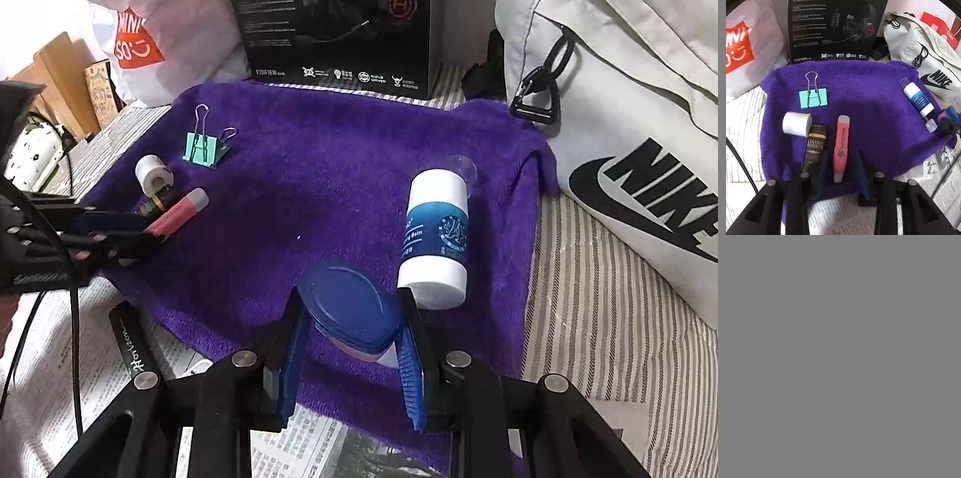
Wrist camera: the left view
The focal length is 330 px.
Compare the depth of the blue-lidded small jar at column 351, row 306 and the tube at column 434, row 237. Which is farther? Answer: The tube.
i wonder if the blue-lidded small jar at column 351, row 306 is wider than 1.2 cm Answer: Yes.
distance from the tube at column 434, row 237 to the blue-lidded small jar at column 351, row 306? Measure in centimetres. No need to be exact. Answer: Roughly 8 cm.
